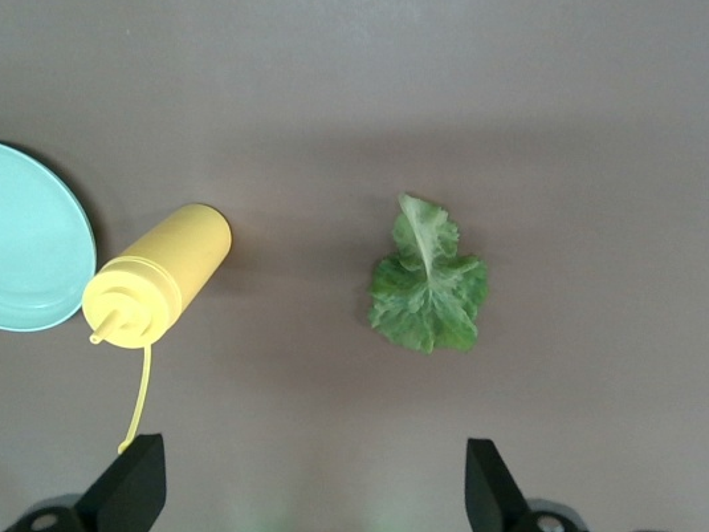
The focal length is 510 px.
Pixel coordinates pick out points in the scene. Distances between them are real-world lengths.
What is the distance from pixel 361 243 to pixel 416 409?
20.5 cm

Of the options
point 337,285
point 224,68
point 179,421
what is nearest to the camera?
point 224,68

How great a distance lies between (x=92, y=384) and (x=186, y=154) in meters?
0.303

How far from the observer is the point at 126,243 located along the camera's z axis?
51.8 cm

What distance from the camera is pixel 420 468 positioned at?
1.985ft

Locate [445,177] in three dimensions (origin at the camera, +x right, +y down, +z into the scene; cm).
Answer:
(8.4, -8.1, 47.0)

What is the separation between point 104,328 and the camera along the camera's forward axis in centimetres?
33.1

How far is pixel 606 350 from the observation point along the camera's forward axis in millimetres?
527

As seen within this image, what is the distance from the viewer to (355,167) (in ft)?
1.549

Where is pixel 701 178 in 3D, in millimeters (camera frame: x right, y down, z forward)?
(310, -78, 453)

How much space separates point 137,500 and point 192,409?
19.40 inches

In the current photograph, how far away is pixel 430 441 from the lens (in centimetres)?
58.8

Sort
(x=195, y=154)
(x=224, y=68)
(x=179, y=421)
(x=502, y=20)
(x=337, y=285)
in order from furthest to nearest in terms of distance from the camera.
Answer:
(x=179, y=421) → (x=337, y=285) → (x=195, y=154) → (x=224, y=68) → (x=502, y=20)

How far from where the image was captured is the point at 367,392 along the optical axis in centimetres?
56.8

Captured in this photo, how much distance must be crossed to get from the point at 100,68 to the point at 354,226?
0.269 meters

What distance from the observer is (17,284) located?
53.7cm

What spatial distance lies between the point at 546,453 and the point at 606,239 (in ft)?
0.852

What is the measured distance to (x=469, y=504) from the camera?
14.4cm

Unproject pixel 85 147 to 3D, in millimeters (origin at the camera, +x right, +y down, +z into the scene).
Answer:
(-255, -112, 483)

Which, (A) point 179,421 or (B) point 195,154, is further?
(A) point 179,421

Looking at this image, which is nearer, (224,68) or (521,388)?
(224,68)

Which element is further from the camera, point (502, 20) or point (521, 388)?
point (521, 388)

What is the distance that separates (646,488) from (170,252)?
1.926ft
